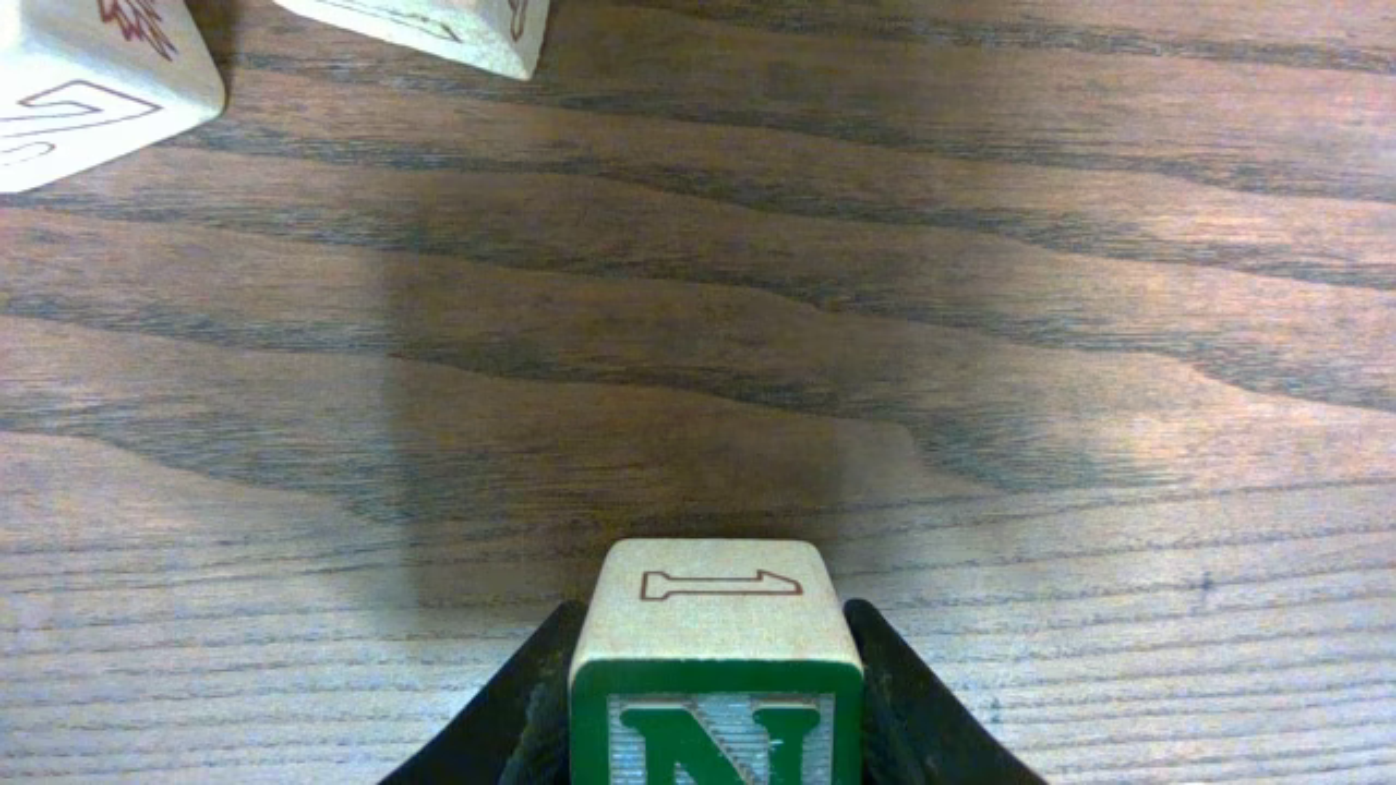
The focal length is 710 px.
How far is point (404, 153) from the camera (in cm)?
8.9
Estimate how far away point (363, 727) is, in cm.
10.2
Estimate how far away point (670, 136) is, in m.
0.092
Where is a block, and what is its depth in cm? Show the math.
Position in the image: (714, 677)
Opposite edges: (572, 661), (858, 661)
Apparent span = 858 - 572 = 286 px
True span ~ 2.9 cm
Distance = focal length * true span / apparent span = 710 * 2.9 / 286 = 7.2 cm
